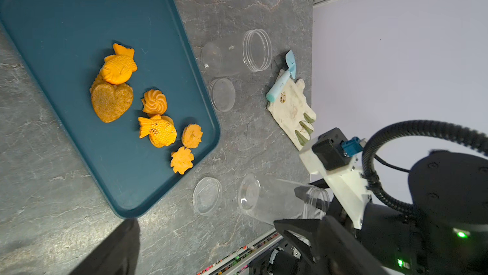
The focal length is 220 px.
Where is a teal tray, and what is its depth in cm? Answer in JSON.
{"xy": [60, 25], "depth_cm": 26.0}
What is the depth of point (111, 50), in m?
0.30
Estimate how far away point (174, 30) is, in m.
0.37
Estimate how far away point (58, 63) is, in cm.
25.9
